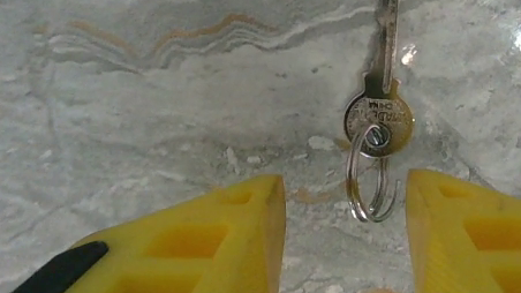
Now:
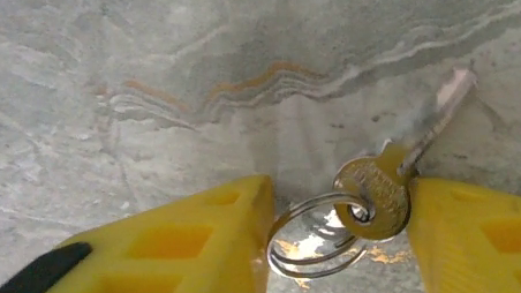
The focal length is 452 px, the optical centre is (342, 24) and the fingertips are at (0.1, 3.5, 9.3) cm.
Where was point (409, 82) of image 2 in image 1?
[346, 39]
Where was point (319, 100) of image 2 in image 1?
[267, 51]
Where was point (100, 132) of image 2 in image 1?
[31, 73]
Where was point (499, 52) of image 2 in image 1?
[417, 20]
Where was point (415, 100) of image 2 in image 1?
[350, 55]
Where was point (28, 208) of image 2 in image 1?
out of view
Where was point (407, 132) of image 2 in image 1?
[342, 83]
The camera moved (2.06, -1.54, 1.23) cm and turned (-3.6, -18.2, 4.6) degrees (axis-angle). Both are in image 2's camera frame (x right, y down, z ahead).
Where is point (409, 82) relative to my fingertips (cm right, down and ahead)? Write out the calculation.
Same point in image 1: (346, 39)
Lens distortion: small
Corrected for the turn = (346, 39) rotated by (3.6, 18.2, -4.6) degrees = (495, 4)
Shift in x = 495 − 409 = 86 px
Pixels from centre = 495 − 342 = 153 px
Depth = (focal length × move right − pixels from centre × move ahead) ÷ shift = (452 × 2.06 − 153 × 1.23) ÷ 86 = (931.12 − 188.19) ÷ 86 = 742.93 ÷ 86 = 8.6 cm
Right of the camera = (x − centre x) × depth ÷ focal length = (409 − 342) × 8.6 ÷ 452 = 1.3 cm
Down from the camera = (y − centre y) × depth ÷ focal length = (82 − 24) × 8.6 ÷ 452 = 1.1 cm
Offset = (right, down, depth) − fingertips = (1.3, 1.1, 8.6) − (0.1, 3.5, 9.3) = (1.2, -2.4, -0.7) cm
Would closing now pinch that exact spot? no
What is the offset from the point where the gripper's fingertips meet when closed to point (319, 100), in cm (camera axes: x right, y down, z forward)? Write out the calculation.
Same point in image 1: (267, 51)
Lens distortion: small
Corrected for the turn = (267, 51) rotated by (3.6, 18.2, -4.6) degrees = (413, 22)
Shift in x = 413 − 319 = 94 px
Pixels from centre = 413 − 342 = 71 px
Depth = (focal length × move right − pixels from centre × move ahead) ÷ shift = (452 × 2.06 − 71 × 1.23) ÷ 94 = (931.12 − 87.33) ÷ 94 = 843.79 ÷ 94 = 9.0 cm
Right of the camera = (x − centre x) × depth ÷ focal length = (319 − 342) × 9.0 ÷ 452 = -0.5 cm
Down from the camera = (y − centre y) × depth ÷ focal length = (100 − 24) × 9.0 ÷ 452 = 1.5 cm
Offset = (right, down, depth) − fingertips = (-0.5, 1.5, 9.0) − (0.1, 3.5, 9.3) = (-0.6, -2.0, -0.3) cm
Would closing now pinch that exact spot? no
